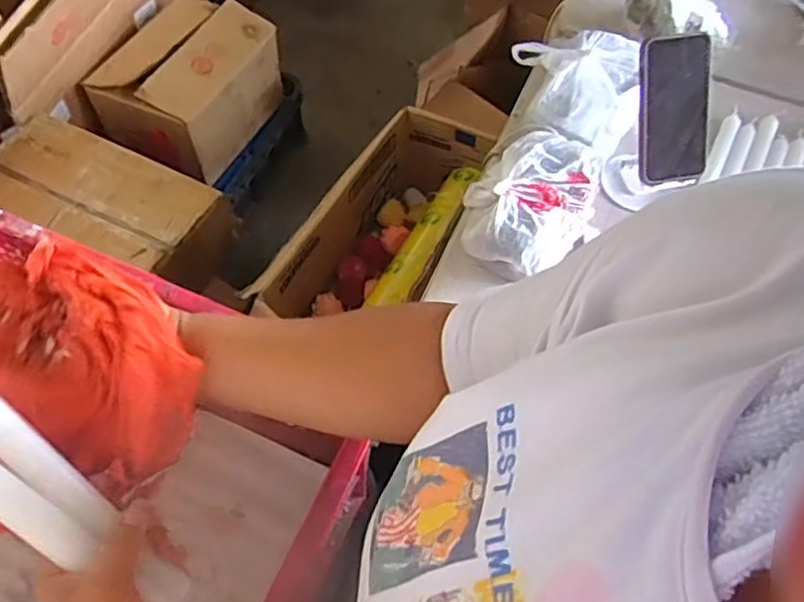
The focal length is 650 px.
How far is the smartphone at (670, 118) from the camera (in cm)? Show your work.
Opposite edges: (675, 35), (673, 182)
Actual size across the line of sight: about 15.8 cm
Size in pixels = sqrt((675 - 673)^2 + (182 - 35)^2) = 147 px
Depth = focal length * actual size / size in pixels = 650 * 15.8 / 147 = 69.9 cm
